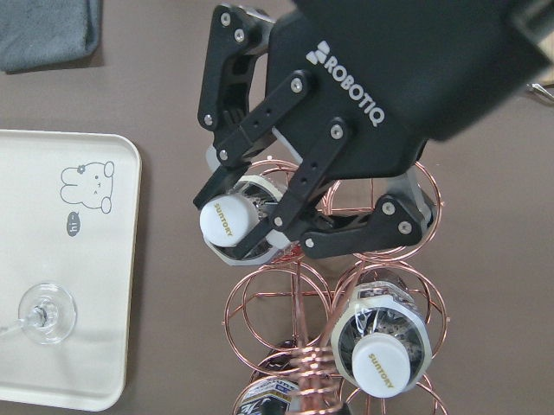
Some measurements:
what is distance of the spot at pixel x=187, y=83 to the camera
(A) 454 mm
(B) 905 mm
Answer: A
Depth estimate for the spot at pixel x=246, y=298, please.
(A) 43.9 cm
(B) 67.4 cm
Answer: A
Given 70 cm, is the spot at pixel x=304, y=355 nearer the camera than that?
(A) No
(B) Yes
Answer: B
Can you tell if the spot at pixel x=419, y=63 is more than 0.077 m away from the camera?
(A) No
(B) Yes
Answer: B
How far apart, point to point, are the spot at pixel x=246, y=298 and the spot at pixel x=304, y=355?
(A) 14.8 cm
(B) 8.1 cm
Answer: A
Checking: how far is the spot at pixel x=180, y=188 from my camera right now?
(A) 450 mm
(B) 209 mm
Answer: A
